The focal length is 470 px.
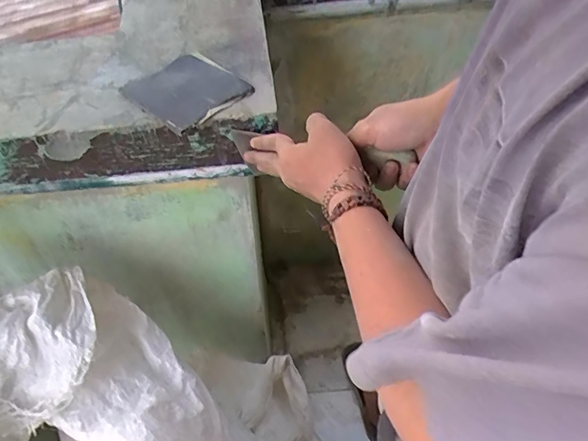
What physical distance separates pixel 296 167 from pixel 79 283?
0.350 meters

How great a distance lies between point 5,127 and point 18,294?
0.203 meters

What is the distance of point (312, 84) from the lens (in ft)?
3.539

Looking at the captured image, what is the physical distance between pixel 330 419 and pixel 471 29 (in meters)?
0.974

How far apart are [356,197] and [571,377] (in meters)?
0.288

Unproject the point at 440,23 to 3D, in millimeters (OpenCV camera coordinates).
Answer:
(317, -428, 1046)

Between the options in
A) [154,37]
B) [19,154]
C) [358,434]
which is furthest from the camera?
[358,434]

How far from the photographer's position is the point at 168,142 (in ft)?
1.756

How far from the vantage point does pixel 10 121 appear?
0.529m

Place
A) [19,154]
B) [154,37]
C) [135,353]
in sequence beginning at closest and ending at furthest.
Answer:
[19,154] → [135,353] → [154,37]

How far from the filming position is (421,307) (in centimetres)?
33.9

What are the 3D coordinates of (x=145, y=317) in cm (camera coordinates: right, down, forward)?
(-21.2, 13.9, 65.7)

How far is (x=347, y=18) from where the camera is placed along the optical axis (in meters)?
1.010

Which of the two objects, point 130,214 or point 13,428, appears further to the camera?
point 130,214

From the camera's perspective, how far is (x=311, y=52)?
1.039 meters

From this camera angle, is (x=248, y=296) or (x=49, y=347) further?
(x=248, y=296)

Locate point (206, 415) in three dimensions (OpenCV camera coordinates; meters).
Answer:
(-0.110, 0.245, 0.584)

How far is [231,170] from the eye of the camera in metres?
0.587

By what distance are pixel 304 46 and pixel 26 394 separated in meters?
0.832

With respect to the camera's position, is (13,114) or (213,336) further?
(213,336)

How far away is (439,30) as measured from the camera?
3.471 ft

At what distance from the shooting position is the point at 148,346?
627 millimetres

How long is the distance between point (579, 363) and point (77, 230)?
0.716 meters
